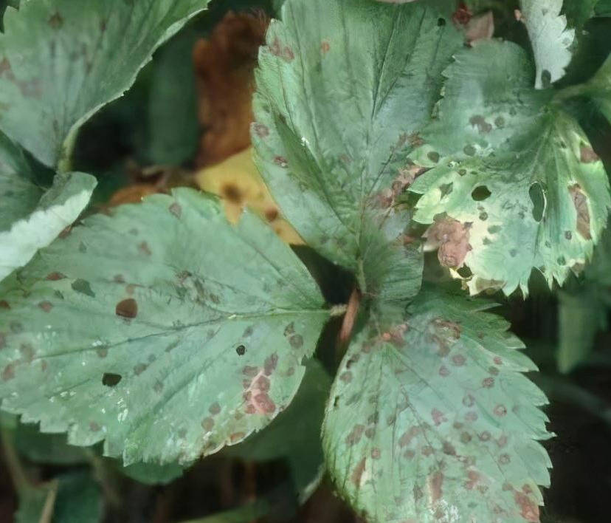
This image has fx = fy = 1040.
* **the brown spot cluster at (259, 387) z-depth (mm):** 206
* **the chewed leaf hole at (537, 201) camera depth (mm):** 201
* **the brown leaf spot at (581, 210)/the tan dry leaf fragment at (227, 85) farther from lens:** tan dry leaf fragment
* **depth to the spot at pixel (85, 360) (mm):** 205
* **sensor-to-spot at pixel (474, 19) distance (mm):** 214
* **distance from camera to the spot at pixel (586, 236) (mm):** 200
